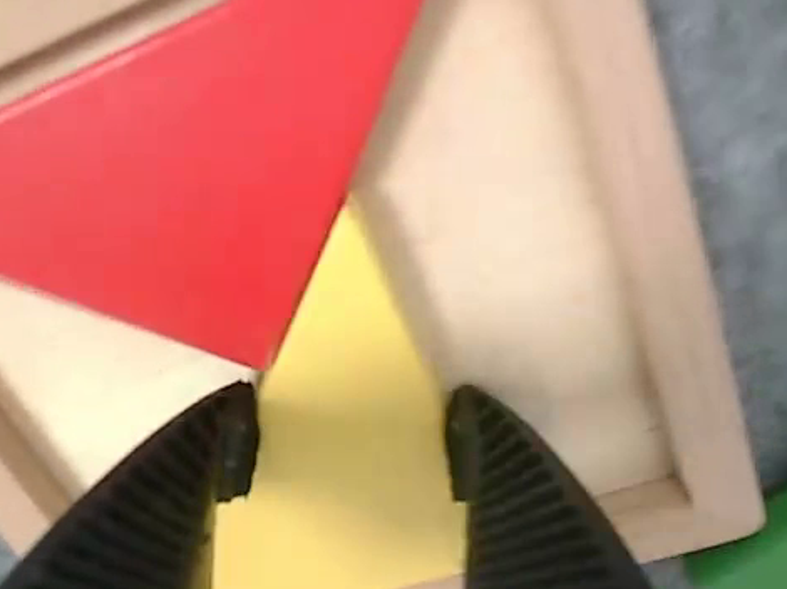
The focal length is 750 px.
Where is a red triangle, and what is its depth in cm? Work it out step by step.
Position in the image: (161, 189)
Endpoints: (130, 49), (274, 353)
Span in the image = √((274 − 130)² + (353 − 49)²) = 336 px
True span ≈ 4.7 cm
Depth = focal length × true span ÷ span in the image = 750 × 4.7 ÷ 336 = 10.5 cm
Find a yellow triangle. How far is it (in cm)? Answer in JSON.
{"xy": [350, 516], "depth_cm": 12.9}
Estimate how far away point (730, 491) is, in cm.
12.2
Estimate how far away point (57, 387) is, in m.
0.125
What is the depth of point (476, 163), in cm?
10.5
